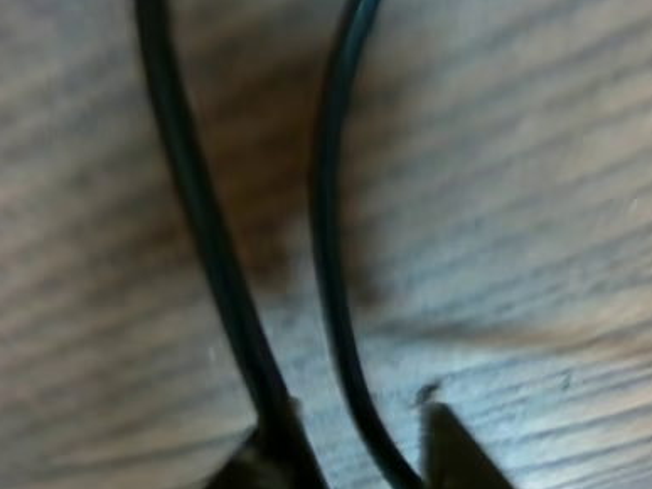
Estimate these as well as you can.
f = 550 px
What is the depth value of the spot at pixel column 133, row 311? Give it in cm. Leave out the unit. 11.4
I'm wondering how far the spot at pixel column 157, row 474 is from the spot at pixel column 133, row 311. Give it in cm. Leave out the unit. 4.2
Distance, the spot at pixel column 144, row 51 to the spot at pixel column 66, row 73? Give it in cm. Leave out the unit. 1.4
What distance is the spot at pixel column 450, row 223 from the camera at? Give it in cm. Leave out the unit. 10.8
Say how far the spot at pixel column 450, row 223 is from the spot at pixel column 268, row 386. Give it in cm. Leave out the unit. 5.2
